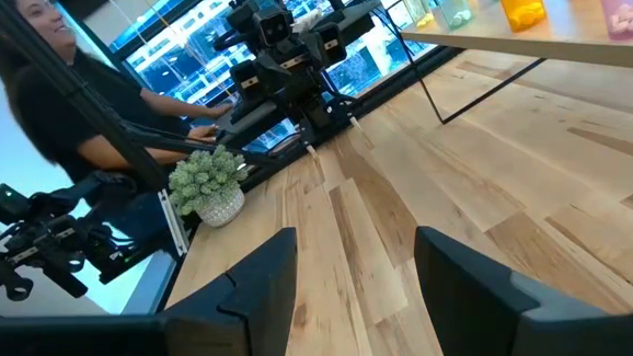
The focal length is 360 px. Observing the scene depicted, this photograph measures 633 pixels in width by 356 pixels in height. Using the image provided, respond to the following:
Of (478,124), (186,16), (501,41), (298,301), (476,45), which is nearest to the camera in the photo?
(501,41)

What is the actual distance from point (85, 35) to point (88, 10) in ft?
0.77

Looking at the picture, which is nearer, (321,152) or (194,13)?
(321,152)

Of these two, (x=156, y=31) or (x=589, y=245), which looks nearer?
(x=589, y=245)

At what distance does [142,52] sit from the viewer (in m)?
3.48

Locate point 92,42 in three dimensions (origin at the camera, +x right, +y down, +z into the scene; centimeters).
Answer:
(-205.1, -124.5, 329.7)

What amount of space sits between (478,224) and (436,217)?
1.90 inches

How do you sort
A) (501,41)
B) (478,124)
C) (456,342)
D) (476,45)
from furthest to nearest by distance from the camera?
(478,124) → (476,45) → (501,41) → (456,342)

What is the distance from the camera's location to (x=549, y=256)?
0.845 ft

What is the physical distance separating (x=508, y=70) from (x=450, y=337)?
1.815ft

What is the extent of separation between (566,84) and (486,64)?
197 millimetres

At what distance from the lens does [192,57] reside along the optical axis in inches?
140.73

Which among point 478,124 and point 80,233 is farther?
point 80,233

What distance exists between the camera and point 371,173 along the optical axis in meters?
0.52

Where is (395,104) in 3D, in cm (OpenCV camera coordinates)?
(15.5, -14.2, 68.6)

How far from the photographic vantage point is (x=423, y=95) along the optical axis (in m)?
0.64

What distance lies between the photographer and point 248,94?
0.57 meters

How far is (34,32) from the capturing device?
2.090ft

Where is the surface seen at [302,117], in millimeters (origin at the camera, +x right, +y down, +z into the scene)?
(-27, -125, 743)

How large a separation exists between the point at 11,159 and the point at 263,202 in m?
2.60

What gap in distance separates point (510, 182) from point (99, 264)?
86.2 cm

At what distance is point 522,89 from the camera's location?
18.12 inches

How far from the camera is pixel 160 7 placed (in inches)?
132.95
